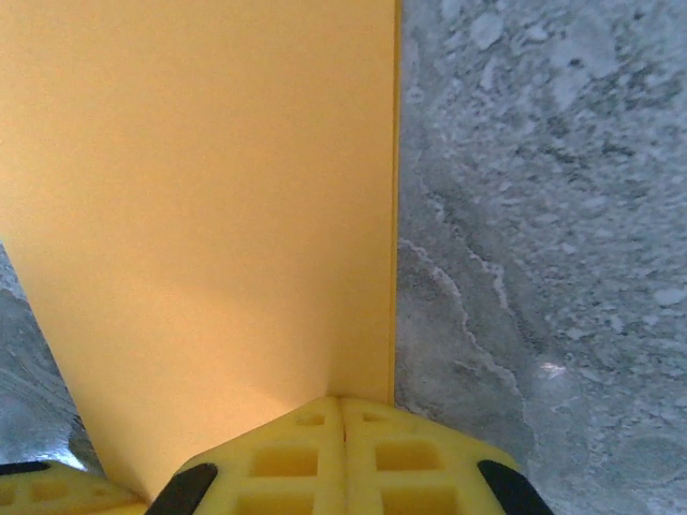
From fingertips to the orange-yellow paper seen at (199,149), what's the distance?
6.4 cm
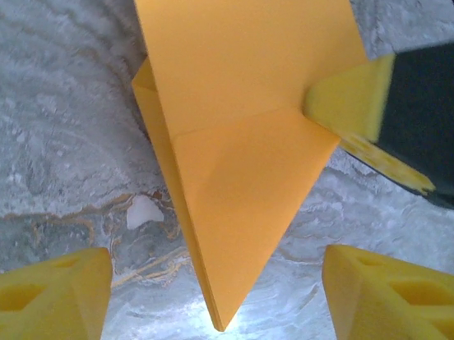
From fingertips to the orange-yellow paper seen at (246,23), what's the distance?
10.0 cm
